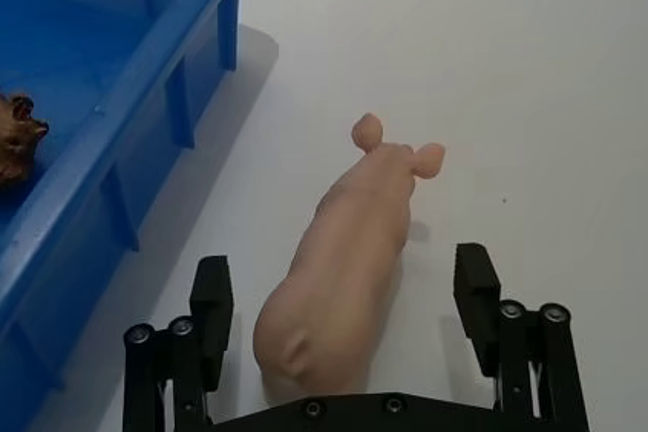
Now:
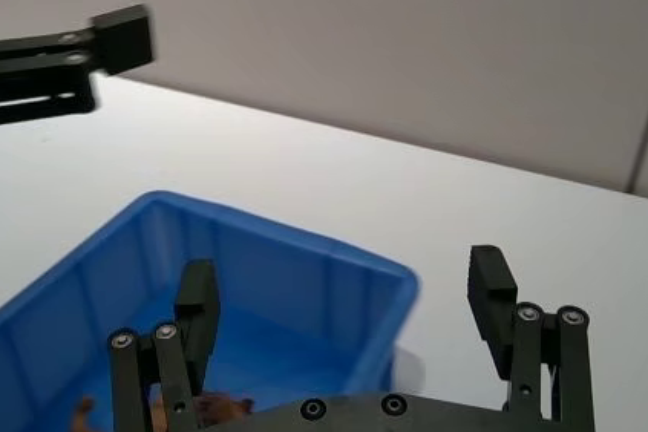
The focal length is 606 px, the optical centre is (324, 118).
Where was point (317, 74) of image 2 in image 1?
out of view
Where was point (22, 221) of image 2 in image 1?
out of view
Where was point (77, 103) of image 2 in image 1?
moved
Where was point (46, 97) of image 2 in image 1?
moved
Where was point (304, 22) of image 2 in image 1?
out of view
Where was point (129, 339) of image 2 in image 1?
on the gripper
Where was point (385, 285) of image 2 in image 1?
out of view
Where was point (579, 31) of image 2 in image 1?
out of view
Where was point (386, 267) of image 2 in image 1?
out of view
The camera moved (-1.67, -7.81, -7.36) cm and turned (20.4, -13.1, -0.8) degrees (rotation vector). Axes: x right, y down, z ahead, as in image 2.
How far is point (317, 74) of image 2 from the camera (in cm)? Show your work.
Match in image 1: out of view, so can't triangulate
Estimated depth ~ 58.7 cm
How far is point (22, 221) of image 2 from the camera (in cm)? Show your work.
Match in image 1: out of view, so can't triangulate
Estimated depth ~ 46.5 cm
